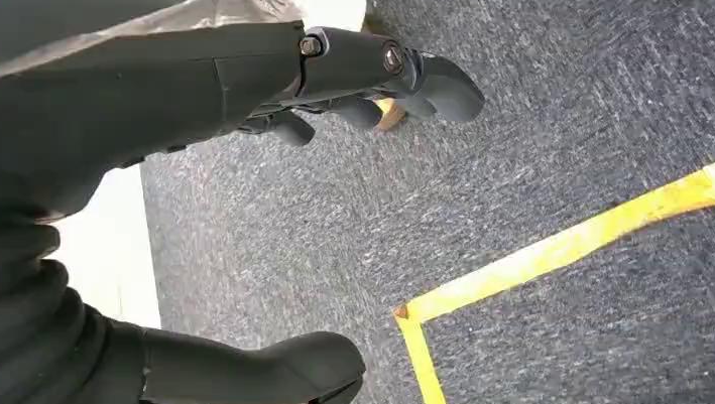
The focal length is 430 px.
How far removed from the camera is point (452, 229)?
0.665 metres

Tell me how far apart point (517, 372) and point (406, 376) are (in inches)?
7.65

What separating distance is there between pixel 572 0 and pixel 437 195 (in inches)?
12.52

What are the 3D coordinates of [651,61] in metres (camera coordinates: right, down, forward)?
(0.338, -0.161, 0.499)

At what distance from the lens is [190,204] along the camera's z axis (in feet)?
4.067

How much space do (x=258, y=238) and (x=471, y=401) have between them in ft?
1.935

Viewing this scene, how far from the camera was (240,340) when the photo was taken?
3.392 feet

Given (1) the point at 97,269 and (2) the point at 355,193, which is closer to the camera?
(2) the point at 355,193

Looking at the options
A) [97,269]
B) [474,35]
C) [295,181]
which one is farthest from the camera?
[97,269]

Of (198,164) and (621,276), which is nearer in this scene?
(621,276)

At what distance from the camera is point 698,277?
1.490ft

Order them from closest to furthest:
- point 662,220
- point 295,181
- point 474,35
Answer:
point 662,220 → point 474,35 → point 295,181

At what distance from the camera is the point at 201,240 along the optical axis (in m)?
1.186

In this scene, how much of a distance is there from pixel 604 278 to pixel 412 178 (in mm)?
320

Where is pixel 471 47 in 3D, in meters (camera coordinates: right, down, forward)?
(0.172, -0.233, 0.662)

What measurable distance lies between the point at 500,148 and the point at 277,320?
60.2 cm

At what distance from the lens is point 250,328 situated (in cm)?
100.5

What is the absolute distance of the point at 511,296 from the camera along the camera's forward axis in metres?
0.592

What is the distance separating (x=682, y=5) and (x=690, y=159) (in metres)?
0.173

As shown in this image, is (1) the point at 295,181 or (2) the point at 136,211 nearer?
(1) the point at 295,181

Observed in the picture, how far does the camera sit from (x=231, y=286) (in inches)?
42.07

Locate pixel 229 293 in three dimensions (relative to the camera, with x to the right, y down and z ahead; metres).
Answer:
(-0.322, 0.231, 1.076)

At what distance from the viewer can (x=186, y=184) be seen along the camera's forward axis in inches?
49.56
